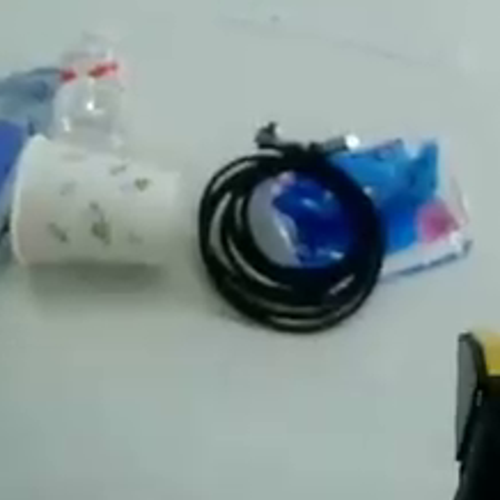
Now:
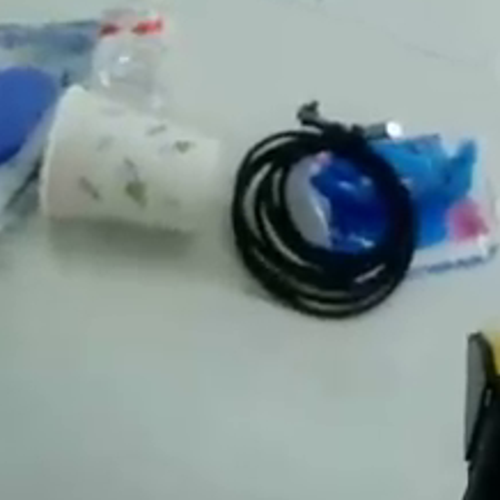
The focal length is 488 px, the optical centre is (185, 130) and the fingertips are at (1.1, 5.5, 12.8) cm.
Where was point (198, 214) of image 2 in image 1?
[164, 246]
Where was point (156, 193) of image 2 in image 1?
[120, 231]
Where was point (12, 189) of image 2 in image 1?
out of view
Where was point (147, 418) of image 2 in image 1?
[134, 445]
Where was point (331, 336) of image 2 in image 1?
[305, 350]
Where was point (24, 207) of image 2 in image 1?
[0, 257]
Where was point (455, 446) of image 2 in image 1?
[446, 446]
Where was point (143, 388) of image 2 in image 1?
[127, 417]
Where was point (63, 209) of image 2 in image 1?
[34, 255]
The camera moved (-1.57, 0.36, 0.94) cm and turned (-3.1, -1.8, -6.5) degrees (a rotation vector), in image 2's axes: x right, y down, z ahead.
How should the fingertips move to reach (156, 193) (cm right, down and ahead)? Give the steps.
Match in image 1: (120, 231)
Lens distortion: too large to triangulate
Estimated depth ≈ 22.6 cm
Right of the camera = (x − centre x) × depth ÷ focal length = (156 − 185) × 22.6 ÷ 488 = -1.3 cm
Down from the camera = (y − centre y) × depth ÷ focal length = (193 − 130) × 22.6 ÷ 488 = 2.9 cm
From the fingertips = (right, down, depth) − fingertips = (-1.3, 2.9, 22.6) − (1.1, 5.5, 12.8) = (-2.4, -2.6, 9.8) cm
Would the fingertips close on that exact spot? no
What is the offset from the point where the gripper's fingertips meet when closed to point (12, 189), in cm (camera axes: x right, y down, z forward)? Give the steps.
Match in image 1: out of view, so can't triangulate
Estimated depth ≈ 24.7 cm
Right of the camera ≈ -9.2 cm
Down from the camera ≈ 3.1 cm
From the fingertips = (right, down, depth) − fingertips = (-9.2, 3.1, 24.7) − (1.1, 5.5, 12.8) = (-10.3, -2.4, 11.9) cm
Would the fingertips close on that exact spot? no
